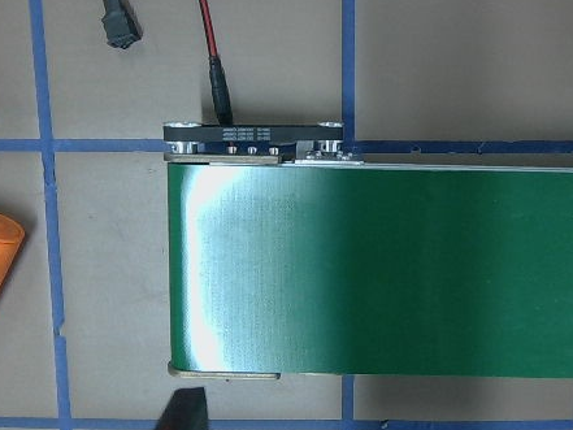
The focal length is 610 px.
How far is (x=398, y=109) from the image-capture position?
1.481 ft

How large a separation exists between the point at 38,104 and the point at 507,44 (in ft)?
1.17

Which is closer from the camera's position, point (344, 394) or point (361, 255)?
point (361, 255)

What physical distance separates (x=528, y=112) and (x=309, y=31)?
175mm

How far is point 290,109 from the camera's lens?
0.46 metres

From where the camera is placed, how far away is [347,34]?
1.444 ft

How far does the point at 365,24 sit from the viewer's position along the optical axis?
0.44 m

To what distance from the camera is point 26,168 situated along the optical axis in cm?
49.2

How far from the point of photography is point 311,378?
52.5 cm

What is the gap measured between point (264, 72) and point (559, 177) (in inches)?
8.78

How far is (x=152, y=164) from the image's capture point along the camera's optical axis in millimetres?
482

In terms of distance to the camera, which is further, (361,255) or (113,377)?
(113,377)

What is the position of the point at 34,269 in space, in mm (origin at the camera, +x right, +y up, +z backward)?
(-203, -44, -518)

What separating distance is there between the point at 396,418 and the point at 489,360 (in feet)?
0.52

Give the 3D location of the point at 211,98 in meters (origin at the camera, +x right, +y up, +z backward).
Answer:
(-0.057, 0.089, -0.464)

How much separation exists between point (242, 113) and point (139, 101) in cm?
7.8

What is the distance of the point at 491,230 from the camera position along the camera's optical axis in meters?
0.38

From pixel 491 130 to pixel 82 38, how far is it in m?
0.31

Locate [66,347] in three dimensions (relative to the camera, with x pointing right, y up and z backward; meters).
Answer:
(-0.182, -0.110, -0.535)

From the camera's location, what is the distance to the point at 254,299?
1.344 feet
